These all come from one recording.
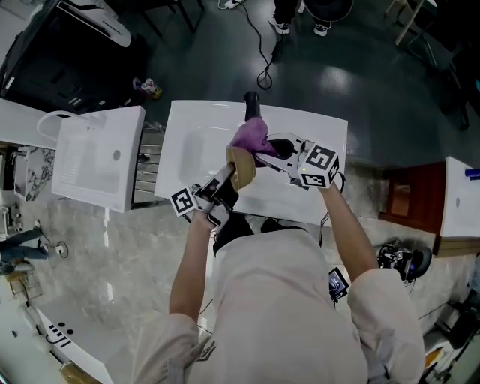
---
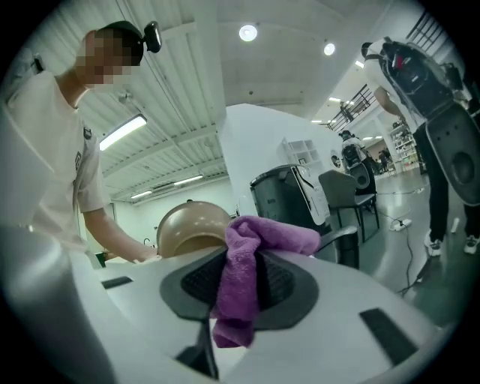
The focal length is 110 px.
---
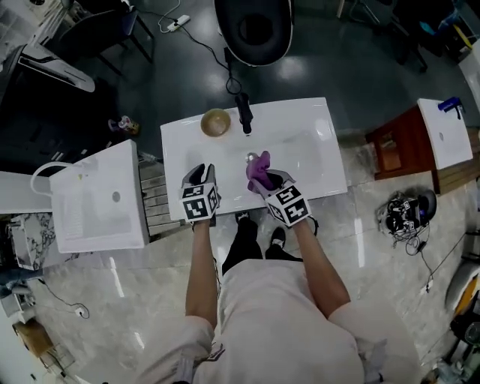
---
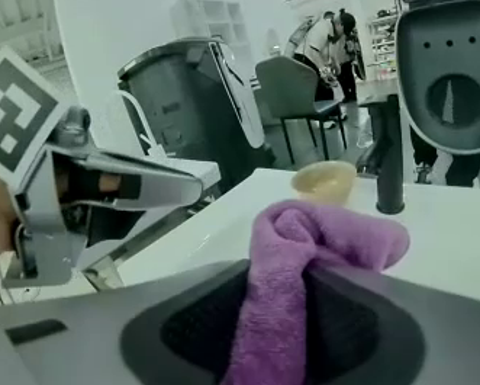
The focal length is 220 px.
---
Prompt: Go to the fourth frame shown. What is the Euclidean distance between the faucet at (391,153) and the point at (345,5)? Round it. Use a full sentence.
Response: The distance from the faucet at (391,153) to the point at (345,5) is 5.1 m.

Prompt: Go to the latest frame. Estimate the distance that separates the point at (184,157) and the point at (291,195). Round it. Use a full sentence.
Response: The Euclidean distance from the point at (184,157) to the point at (291,195) measures 0.9 m.

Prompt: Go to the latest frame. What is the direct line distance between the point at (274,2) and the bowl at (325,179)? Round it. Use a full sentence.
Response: In the real scene, the point at (274,2) and the bowl at (325,179) are separated by 3.8 m, point to point.

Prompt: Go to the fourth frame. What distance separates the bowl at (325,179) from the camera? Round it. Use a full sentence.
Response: The depth of the bowl at (325,179) is 0.4 m.

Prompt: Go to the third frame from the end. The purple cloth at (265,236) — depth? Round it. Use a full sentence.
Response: From the lens, the purple cloth at (265,236) is about 0.1 m away.

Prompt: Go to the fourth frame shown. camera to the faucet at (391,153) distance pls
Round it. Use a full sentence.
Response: The image puts the faucet at (391,153) at a depth of 0.2 m.

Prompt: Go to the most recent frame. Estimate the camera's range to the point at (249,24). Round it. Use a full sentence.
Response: The camera's distance to the point at (249,24) comes out to 2.3 m.

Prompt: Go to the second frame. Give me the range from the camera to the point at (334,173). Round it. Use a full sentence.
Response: Along the camera's viewing axis, the point at (334,173) is 0.8 m out.

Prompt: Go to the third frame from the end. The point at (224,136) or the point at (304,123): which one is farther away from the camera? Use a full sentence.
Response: Of the point at (224,136) and the point at (304,123), the more remote from the camera is the point at (304,123).

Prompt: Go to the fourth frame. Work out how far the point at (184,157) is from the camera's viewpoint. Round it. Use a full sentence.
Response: The range from the camera to the point at (184,157) is 1.2 m.

